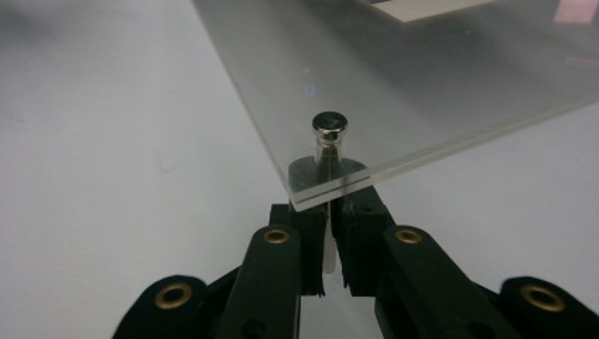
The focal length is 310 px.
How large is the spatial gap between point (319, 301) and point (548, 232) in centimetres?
10.6

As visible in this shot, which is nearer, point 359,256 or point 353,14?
point 359,256

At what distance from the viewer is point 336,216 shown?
83 mm

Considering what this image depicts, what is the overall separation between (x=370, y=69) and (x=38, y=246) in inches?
7.55

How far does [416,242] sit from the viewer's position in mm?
68

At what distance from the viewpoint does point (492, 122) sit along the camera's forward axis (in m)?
0.17

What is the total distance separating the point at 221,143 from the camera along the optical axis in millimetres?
162

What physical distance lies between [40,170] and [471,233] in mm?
207

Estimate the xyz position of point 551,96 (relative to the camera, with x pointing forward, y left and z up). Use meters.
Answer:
(0.179, -0.149, 0.043)

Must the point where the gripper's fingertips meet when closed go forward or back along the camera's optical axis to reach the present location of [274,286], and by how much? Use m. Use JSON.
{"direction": "back", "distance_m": 0.057}

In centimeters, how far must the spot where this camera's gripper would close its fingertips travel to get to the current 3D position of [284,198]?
3.5

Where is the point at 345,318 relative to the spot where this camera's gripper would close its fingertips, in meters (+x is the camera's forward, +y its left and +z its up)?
(0.002, -0.009, -0.050)

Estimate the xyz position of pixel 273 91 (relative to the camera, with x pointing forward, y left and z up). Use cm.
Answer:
(18.2, 1.5, 4.6)

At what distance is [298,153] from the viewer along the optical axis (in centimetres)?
15.4

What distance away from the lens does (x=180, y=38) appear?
0.21 meters

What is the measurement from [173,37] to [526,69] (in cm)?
23.5

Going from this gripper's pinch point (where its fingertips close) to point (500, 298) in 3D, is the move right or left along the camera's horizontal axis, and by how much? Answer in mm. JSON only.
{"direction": "right", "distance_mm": 29}

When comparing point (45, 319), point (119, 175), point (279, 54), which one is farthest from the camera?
point (279, 54)

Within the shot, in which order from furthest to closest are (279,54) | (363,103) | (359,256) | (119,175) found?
(279,54) > (363,103) > (119,175) > (359,256)

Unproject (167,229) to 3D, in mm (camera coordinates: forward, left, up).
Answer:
(135, 58, -27)

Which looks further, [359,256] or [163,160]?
[163,160]

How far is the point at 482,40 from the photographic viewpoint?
0.20 metres

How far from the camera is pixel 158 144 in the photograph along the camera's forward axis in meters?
0.16

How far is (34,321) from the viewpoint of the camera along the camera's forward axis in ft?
0.38

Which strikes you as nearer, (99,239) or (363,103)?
(99,239)

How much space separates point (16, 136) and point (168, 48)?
0.10m

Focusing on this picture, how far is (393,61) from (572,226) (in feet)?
0.41
